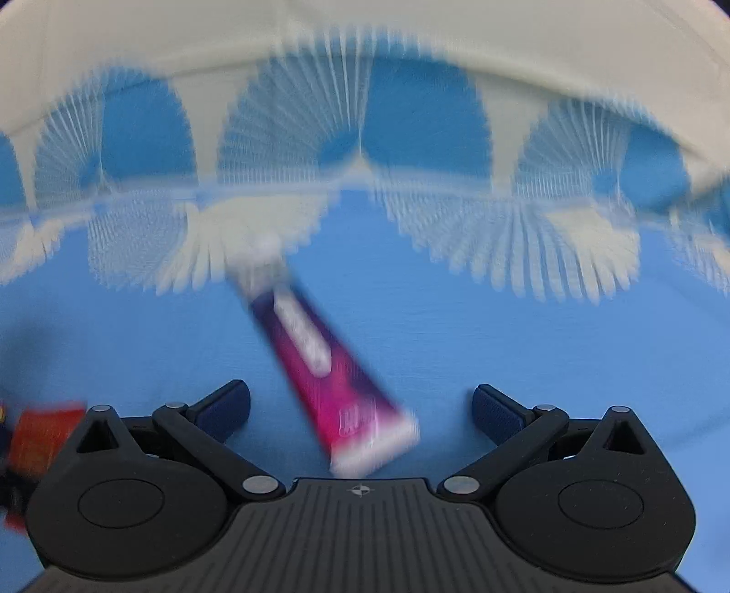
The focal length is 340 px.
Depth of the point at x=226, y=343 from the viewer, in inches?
6.4in
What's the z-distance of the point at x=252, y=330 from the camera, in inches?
6.7in
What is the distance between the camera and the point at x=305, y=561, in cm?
3.8cm
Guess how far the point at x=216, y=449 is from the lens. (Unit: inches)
2.7in
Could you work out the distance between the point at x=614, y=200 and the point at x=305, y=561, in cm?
42.2cm
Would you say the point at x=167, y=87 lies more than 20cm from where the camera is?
yes
